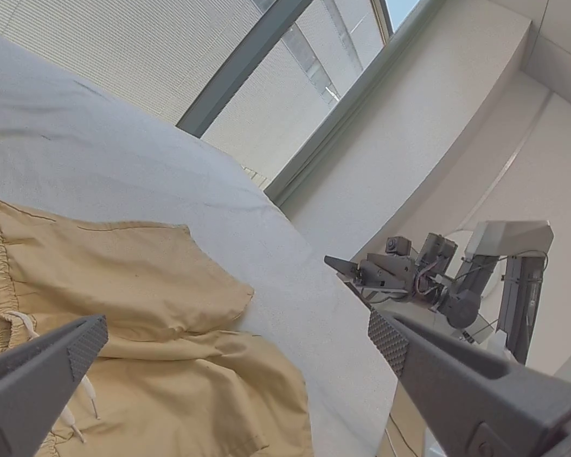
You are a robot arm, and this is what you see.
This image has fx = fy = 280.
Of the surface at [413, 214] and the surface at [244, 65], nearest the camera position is the surface at [244, 65].
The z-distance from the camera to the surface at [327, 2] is 1.4 meters.
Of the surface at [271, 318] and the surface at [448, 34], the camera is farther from the surface at [448, 34].
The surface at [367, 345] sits 0.9 meters from the camera.
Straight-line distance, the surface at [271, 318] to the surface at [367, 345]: 0.5 meters.
